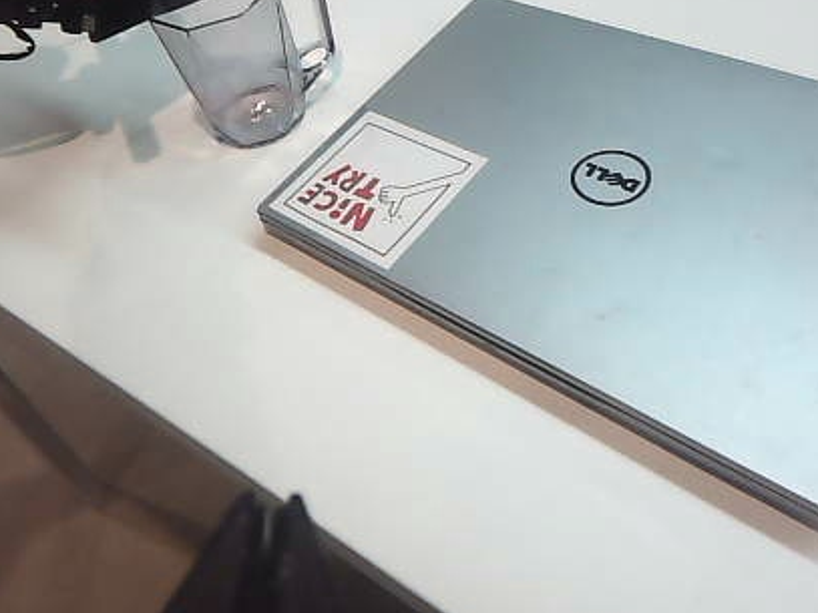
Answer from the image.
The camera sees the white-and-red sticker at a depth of 514 mm.
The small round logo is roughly 39 mm across.
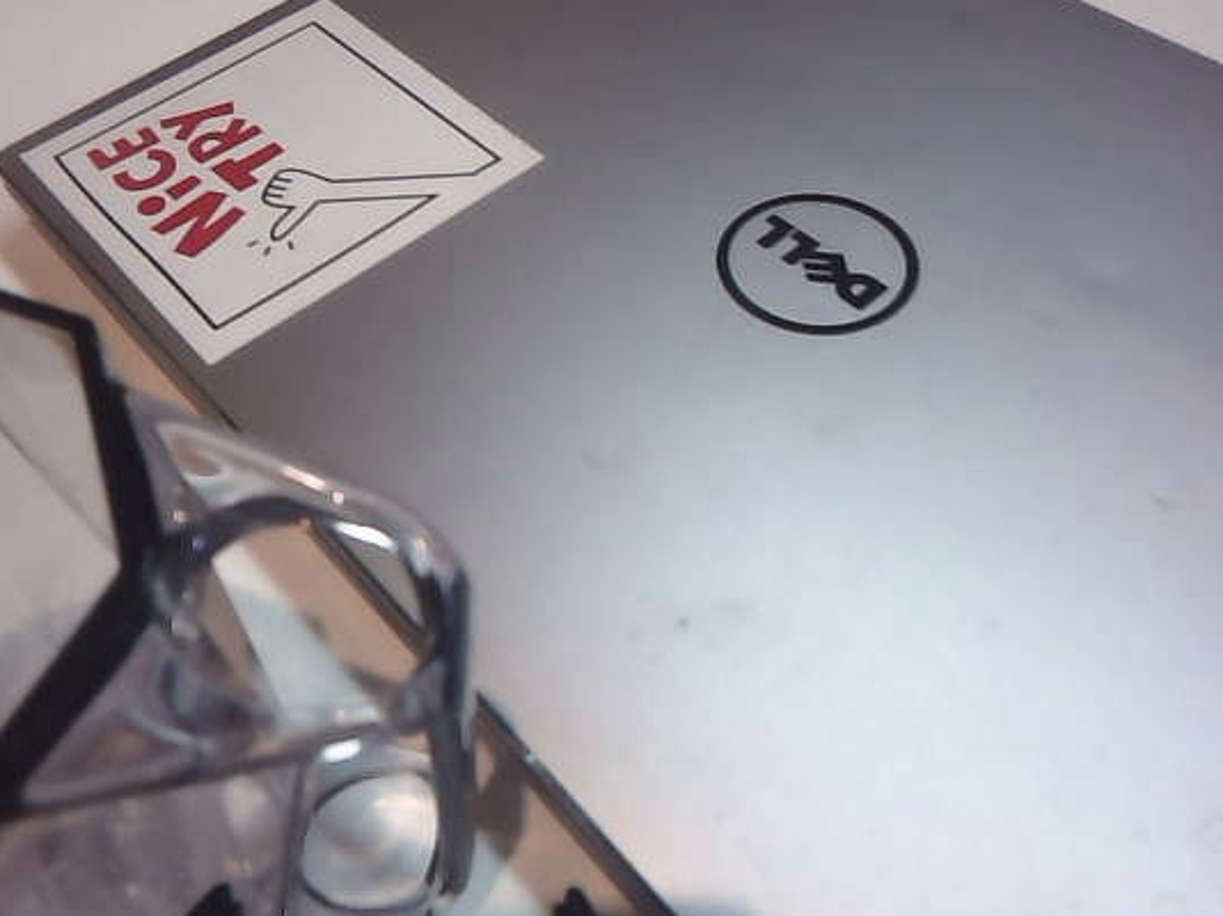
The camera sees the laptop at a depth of 202 mm.
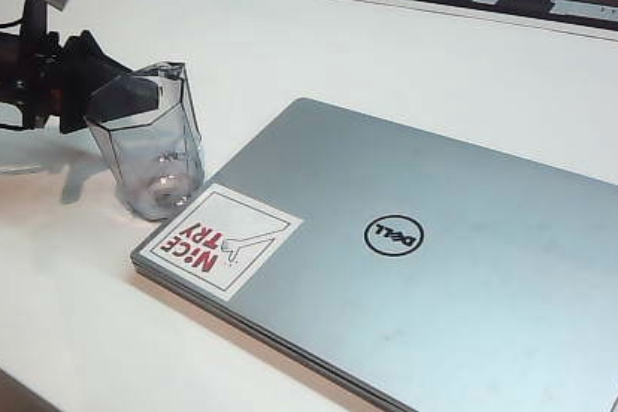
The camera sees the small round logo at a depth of 477 mm.
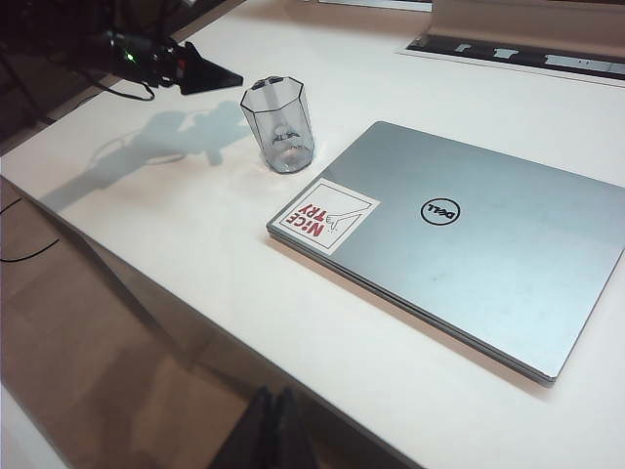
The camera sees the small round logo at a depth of 471 mm.
